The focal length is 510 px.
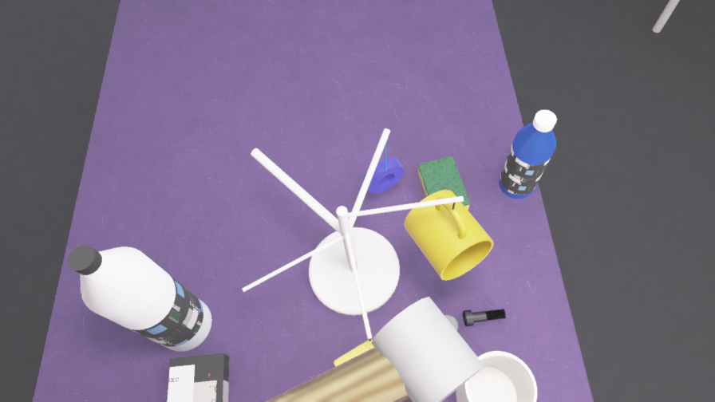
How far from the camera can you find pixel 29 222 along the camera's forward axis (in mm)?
1674

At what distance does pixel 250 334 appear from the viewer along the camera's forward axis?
81.7cm

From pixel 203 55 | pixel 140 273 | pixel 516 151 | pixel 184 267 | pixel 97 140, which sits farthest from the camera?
pixel 203 55

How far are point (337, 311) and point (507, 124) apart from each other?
1.578ft

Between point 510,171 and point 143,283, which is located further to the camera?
point 510,171

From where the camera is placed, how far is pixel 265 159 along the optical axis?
2.413 ft

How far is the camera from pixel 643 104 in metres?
1.728

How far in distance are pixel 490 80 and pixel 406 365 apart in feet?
2.457

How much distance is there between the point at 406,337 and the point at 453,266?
0.963 feet

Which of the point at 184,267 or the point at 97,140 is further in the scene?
the point at 97,140

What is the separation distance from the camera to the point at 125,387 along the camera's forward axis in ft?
2.599

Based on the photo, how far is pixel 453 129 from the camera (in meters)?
0.971

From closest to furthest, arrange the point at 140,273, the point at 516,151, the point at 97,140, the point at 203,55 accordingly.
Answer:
the point at 140,273, the point at 516,151, the point at 97,140, the point at 203,55

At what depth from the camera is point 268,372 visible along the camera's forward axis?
789 mm

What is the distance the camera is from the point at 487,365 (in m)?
0.761

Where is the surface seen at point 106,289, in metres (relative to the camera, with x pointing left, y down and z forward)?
(0.289, 0.102, 0.583)

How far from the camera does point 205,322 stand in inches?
31.63

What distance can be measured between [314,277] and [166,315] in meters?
0.245

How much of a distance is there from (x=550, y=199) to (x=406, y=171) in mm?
836

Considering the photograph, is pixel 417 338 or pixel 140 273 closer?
pixel 417 338

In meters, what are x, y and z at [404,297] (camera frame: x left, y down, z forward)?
(-0.078, 0.159, 0.828)

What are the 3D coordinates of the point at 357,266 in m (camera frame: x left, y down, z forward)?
(0.001, 0.108, 0.826)

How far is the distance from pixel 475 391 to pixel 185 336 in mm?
442
